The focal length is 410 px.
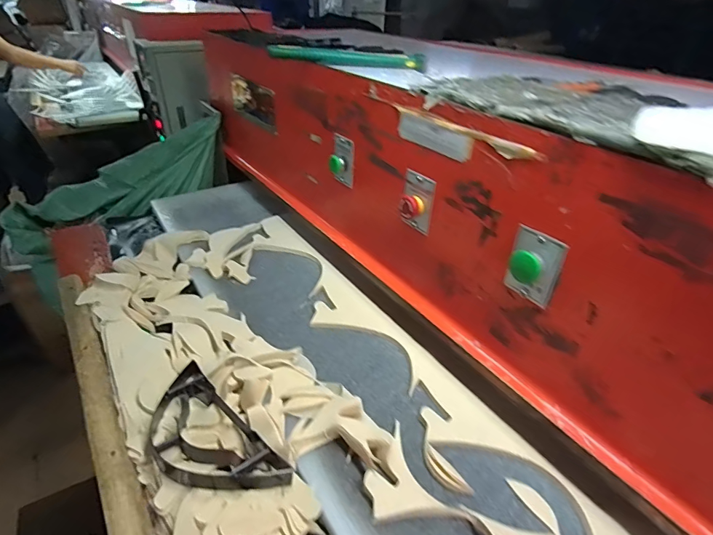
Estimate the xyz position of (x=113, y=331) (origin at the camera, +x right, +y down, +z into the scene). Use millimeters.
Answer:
(-444, 116, 743)

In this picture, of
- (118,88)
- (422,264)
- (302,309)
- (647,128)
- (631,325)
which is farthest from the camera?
(118,88)

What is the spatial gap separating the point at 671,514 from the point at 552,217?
1.120 feet

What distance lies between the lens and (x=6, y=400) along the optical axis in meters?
1.698

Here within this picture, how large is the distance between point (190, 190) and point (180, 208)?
0.154 m

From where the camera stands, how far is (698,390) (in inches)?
15.38

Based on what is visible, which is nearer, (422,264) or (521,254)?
(521,254)

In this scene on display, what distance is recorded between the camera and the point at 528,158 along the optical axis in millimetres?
459

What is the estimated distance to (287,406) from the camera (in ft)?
2.008

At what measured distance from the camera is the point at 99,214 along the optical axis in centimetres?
123.9

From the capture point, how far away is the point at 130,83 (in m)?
2.215

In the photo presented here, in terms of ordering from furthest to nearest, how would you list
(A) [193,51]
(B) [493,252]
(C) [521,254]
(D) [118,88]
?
(D) [118,88] > (A) [193,51] > (B) [493,252] > (C) [521,254]

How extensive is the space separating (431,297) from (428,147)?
0.251 metres

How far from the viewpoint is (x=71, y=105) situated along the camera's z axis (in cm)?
208.4

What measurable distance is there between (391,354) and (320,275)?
0.881 feet

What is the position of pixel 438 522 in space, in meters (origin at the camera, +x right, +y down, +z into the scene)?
(0.100, 0.311, 0.497)

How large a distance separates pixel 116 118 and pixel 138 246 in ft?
3.664

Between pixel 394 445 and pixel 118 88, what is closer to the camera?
pixel 394 445

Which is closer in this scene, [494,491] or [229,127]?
[494,491]

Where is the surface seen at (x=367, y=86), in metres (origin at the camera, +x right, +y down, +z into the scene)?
(0.018, -0.290, 0.650)

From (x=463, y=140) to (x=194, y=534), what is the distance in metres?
0.578

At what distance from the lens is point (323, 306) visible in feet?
2.638

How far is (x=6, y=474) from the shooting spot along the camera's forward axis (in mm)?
1497
